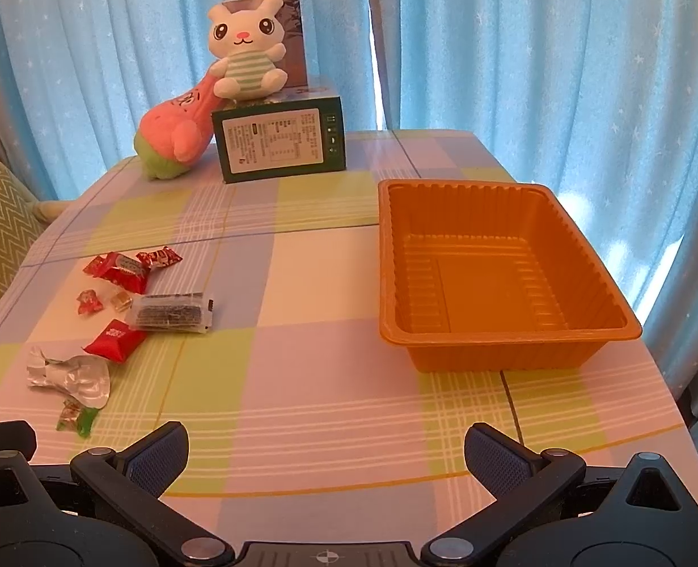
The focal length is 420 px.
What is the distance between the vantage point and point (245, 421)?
0.319 metres

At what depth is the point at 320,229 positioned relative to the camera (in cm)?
54.5

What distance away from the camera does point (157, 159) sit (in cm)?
68.9

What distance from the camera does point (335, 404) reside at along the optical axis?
13.06 inches

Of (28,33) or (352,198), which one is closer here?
(352,198)

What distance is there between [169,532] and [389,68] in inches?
36.37

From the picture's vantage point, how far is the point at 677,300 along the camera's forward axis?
1011mm

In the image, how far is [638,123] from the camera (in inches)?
29.98

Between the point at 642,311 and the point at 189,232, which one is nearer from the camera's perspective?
the point at 189,232

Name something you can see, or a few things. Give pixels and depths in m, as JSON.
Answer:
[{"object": "silver pouch", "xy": [72, 375], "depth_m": 0.335}, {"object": "empty orange tray", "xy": [504, 335], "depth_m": 0.294}]

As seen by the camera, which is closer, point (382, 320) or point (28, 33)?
point (382, 320)

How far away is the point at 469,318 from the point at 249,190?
0.409 m

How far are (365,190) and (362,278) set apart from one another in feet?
0.708

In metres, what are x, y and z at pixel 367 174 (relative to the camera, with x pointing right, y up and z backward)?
(0.031, 0.177, -0.678)

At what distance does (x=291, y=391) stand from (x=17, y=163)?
157.1cm

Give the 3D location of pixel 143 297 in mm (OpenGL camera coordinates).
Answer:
(-211, -12, -405)

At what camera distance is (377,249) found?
50.4 centimetres

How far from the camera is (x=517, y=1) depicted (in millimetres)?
704
